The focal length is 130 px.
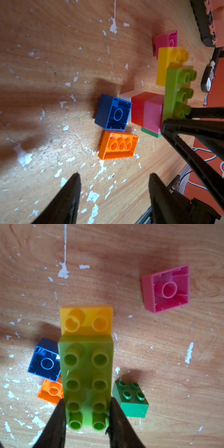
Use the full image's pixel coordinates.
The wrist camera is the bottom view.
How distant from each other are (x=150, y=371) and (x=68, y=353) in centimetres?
13.7

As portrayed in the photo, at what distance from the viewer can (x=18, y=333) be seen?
0.404 feet

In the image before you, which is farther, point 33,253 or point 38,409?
point 38,409

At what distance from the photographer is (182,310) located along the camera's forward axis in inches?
6.18

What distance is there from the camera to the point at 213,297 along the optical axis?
16.0 centimetres

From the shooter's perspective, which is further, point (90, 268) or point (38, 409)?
point (38, 409)

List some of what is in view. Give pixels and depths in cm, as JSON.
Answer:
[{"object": "lime brick", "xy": [86, 371], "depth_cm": 7.5}]

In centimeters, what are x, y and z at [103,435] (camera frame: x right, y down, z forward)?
(-1.5, 14.8, 20.5)

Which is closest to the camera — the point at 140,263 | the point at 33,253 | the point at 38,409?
the point at 33,253

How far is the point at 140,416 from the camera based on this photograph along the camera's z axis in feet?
0.516

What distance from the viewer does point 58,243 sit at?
0.106 metres

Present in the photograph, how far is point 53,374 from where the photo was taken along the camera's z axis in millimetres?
126

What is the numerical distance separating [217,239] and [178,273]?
5.7cm

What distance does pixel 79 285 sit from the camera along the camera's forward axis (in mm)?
122

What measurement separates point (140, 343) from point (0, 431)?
239 mm

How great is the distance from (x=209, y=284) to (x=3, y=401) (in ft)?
0.927

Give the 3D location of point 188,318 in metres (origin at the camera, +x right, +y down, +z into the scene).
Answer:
(0.084, -0.019, 0.162)

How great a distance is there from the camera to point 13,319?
11.7cm
